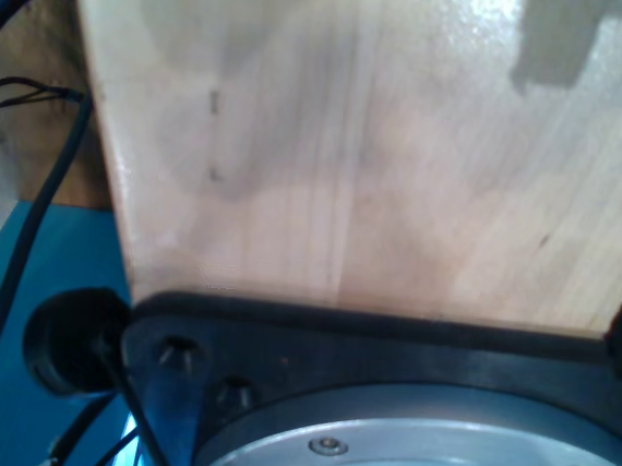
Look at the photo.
[INFO] Euclidean distance point (442,249) to point (106,206) (millimetres): 1244
[INFO] depth of point (118,213) (millimetres): 123
[INFO] point (442,249) range from camera (millimetres): 122
[INFO] estimated 3D distance, point (256,216) to point (118,213) (millimetres): 26
